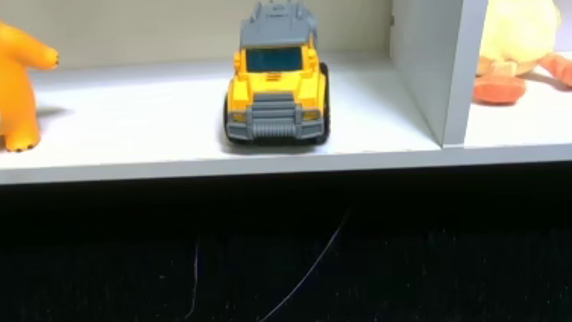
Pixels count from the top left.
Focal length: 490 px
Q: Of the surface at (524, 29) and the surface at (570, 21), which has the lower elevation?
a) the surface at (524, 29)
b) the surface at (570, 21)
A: b) the surface at (570, 21)
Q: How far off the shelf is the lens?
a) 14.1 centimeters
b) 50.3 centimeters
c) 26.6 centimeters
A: a) 14.1 centimeters
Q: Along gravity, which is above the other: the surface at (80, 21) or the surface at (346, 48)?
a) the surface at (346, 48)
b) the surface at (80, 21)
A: b) the surface at (80, 21)
